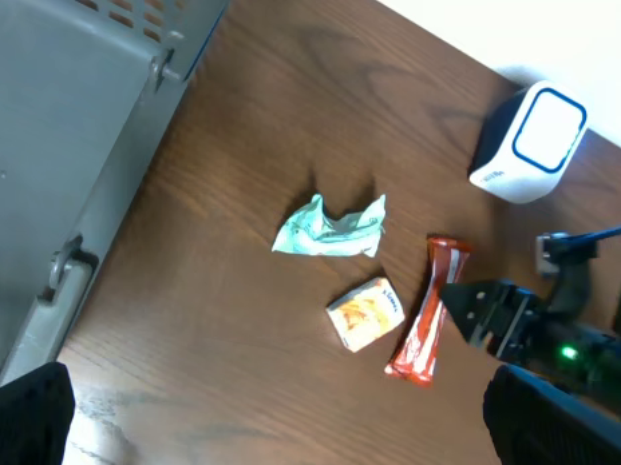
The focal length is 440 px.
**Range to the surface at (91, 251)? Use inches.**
9.9 inches

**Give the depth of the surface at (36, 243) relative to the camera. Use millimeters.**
382 millimeters

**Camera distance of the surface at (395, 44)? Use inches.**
22.3 inches

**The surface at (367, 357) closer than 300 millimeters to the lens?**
no

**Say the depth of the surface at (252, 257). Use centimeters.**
47.4 centimeters

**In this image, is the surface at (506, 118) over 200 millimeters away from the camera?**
yes

